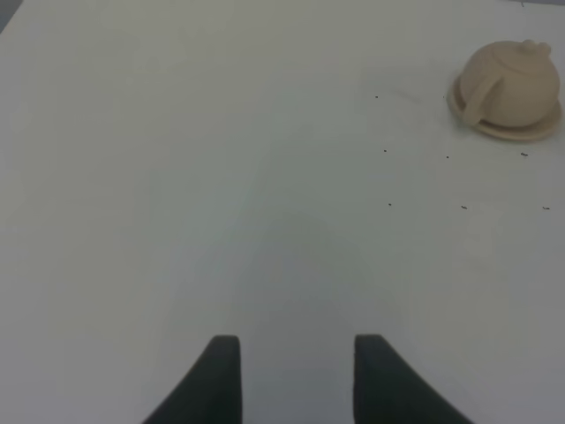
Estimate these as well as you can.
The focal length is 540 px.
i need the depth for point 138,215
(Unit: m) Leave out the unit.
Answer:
0.403
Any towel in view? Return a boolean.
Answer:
False
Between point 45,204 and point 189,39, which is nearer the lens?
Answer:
point 45,204
